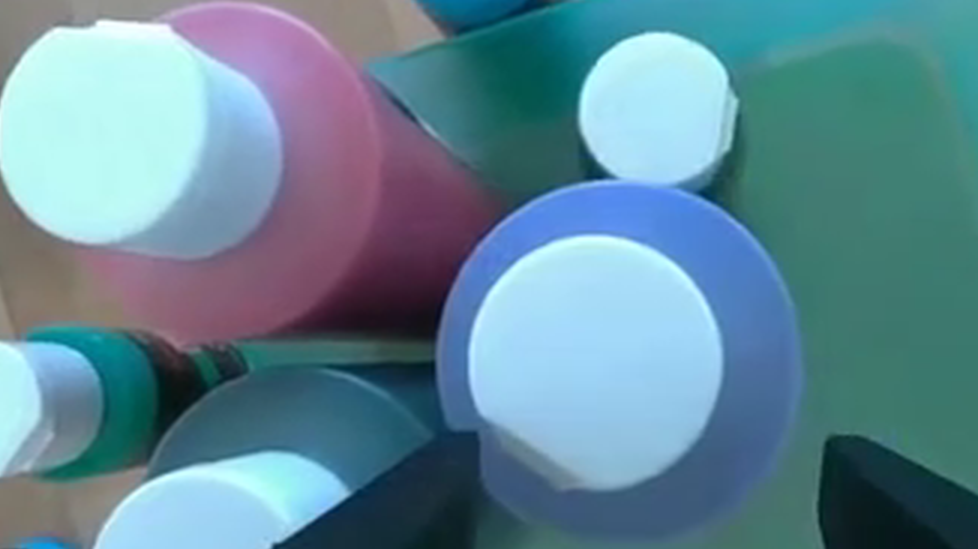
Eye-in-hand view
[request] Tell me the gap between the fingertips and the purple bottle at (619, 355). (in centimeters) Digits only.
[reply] 1.6
